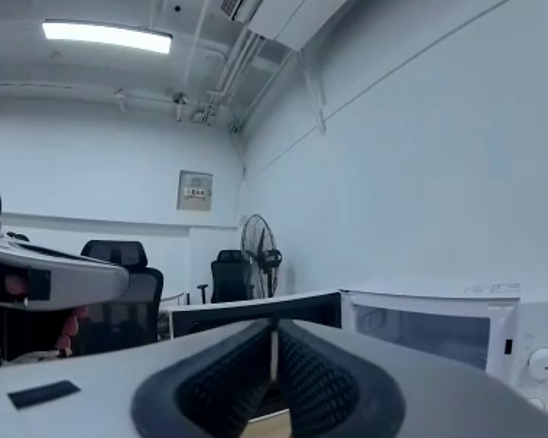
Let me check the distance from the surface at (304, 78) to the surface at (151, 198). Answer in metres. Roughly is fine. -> 2.19 metres
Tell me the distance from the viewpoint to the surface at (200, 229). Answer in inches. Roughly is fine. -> 107 inches
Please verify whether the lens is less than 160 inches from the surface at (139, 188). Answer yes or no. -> yes
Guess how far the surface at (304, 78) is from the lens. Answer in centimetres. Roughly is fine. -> 184 centimetres
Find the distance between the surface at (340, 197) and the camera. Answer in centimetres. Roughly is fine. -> 144 centimetres
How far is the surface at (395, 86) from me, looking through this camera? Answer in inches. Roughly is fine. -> 41 inches
